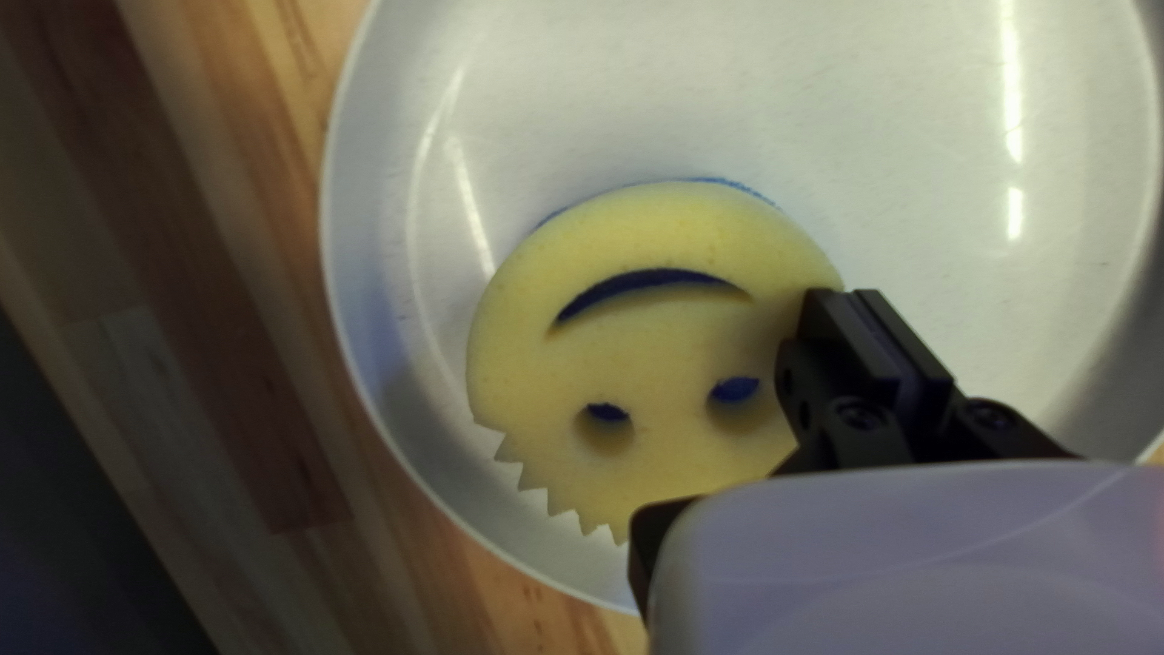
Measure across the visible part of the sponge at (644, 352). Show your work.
Actual size ≈ 9.7 cm
Edge pixels: (486, 426), (833, 266)
Apparent size = √((833 - 486)² + (426 - 266)²) = 382 px
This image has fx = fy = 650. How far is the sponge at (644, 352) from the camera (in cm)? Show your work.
Depth = focal length × actual size / apparent size = 650 × 9.7 / 382 = 16.5 cm
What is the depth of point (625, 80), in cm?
17.7
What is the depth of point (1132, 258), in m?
0.190
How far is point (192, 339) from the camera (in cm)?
21.5
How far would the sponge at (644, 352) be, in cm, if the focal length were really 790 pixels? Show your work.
Depth = focal length × actual size / apparent size = 790 × 9.7 / 382 = 20.1 cm
